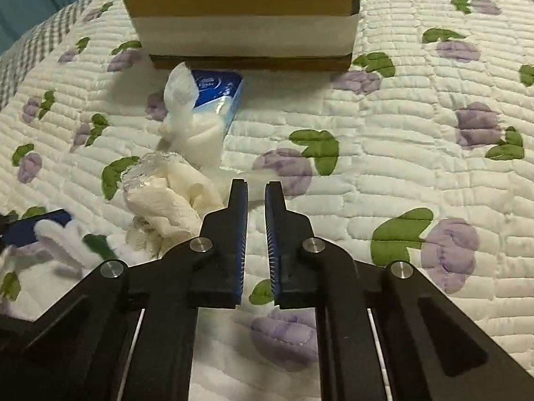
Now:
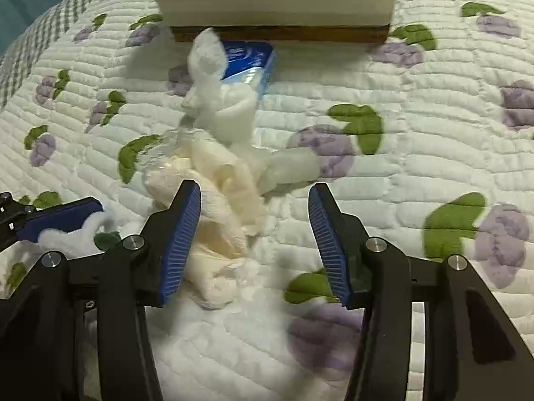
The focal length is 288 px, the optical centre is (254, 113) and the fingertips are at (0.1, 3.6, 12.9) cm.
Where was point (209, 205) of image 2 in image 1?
[184, 218]
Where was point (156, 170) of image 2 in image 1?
[137, 188]
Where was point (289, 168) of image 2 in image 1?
[254, 187]
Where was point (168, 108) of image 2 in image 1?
[147, 132]
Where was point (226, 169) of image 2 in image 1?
[196, 188]
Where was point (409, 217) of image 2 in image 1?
[359, 230]
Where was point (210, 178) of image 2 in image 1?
[183, 195]
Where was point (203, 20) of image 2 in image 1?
[180, 50]
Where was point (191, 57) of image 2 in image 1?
[166, 89]
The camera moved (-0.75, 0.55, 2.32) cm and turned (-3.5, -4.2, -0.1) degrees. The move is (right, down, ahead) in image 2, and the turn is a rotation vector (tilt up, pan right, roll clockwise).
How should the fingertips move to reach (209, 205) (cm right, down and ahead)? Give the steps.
In image 1: (184, 218)
Lens distortion: small
With the camera's turn undone = (184, 218) rotated by (3.5, 4.2, 0.1) degrees = (207, 197)
Disparity in y = 197 - 205 = -8 px, too small to triangulate
Depth ≈ 12.4 cm
Right of the camera ≈ -2.0 cm
Down from the camera ≈ 4.1 cm
Offset = (right, down, depth) - fingertips = (-2.0, 4.1, 12.4) - (0.1, 3.6, 12.9) = (-2.1, 0.5, -0.5) cm
Would the fingertips close on that exact spot? maybe
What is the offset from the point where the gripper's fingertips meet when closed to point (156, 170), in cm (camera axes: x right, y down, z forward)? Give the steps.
In image 1: (137, 188)
Lens distortion: too large to triangulate
Depth ≈ 14.1 cm
Right of the camera ≈ -5.1 cm
Down from the camera ≈ 2.9 cm
Offset = (right, down, depth) - fingertips = (-5.1, 2.9, 14.1) - (0.1, 3.6, 12.9) = (-5.2, -0.7, 1.2) cm
Would the fingertips close on that exact spot? no
